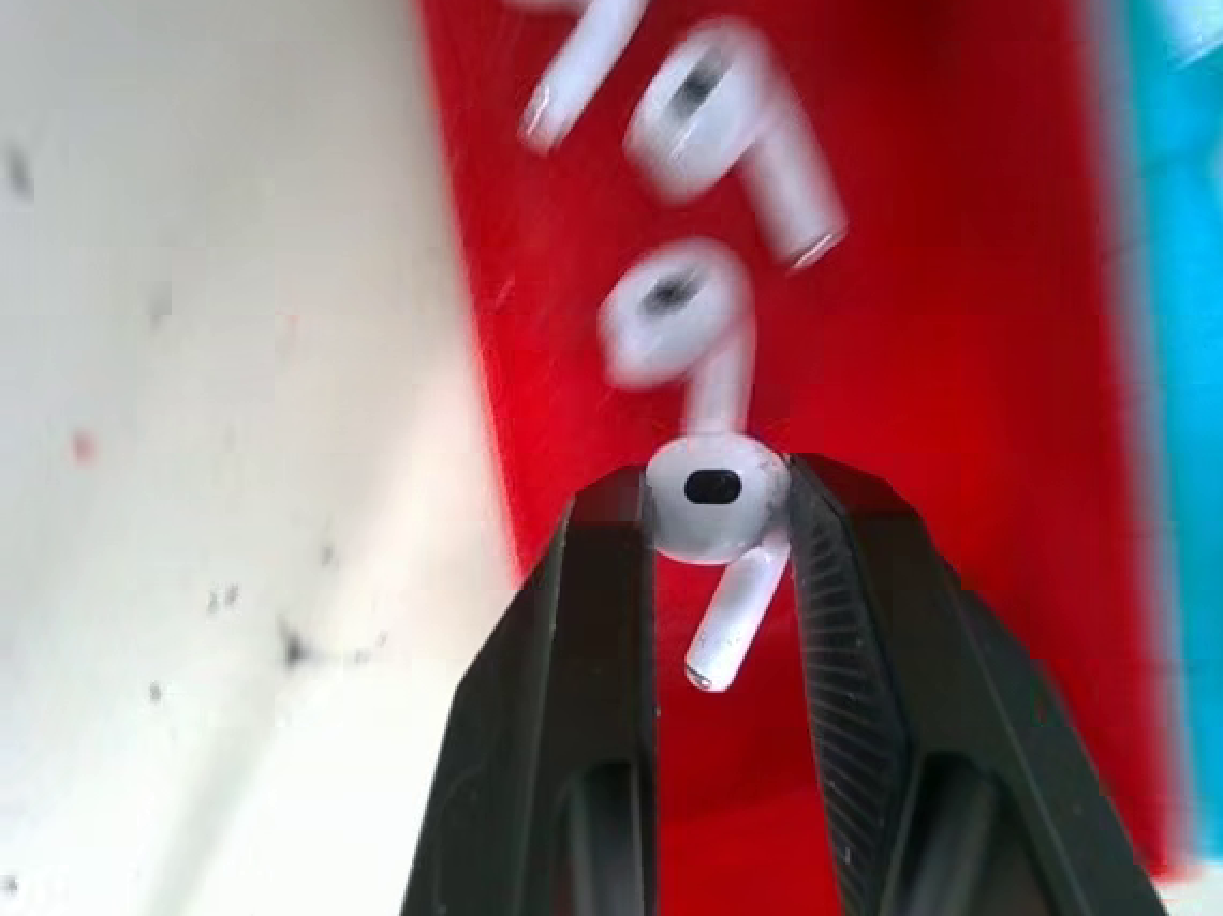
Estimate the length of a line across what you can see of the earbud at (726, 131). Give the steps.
Physical size ~ 3.8 cm
Opposite edges: (666, 61), (827, 249)
Size in pixels = sqrt((827 - 666)**2 + (249 - 61)**2) = 248 px
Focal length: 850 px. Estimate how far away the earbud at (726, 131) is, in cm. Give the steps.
Depth = focal length * physical size / size in pixels = 850 * 3.8 / 248 = 13.0 cm
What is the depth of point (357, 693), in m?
0.142
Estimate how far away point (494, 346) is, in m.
0.132
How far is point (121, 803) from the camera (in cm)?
14.0
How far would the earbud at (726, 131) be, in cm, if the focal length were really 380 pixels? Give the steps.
Depth = focal length * physical size / size in pixels = 380 * 3.8 / 248 = 5.8 cm
